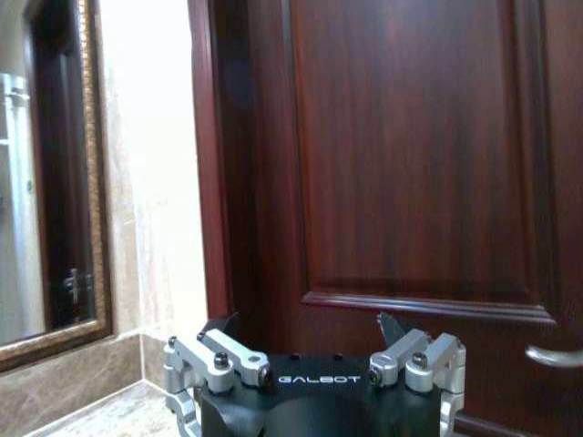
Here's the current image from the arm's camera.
point 512,163 z-depth = 16.9 inches
point 452,259 z distance from camera = 19.0 inches
depth reading for point 274,172 = 27.9 inches
sensor-to-point 453,300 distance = 19.1 inches
point 91,414 depth estimate = 30.5 inches
point 452,259 distance from point 91,414 = 35.8 inches
sensor-to-point 482,261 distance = 18.0 inches
